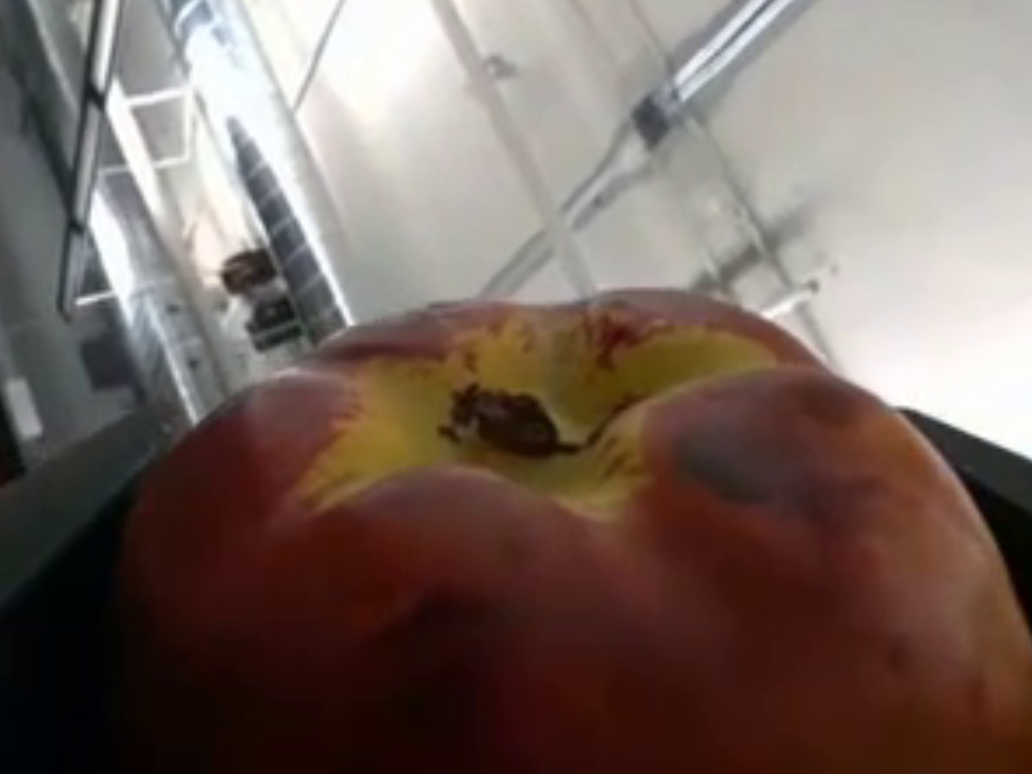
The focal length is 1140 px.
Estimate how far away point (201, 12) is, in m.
4.66
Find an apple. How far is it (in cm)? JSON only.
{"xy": [578, 625], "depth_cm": 6.3}
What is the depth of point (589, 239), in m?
3.34
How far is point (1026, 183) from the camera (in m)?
2.23
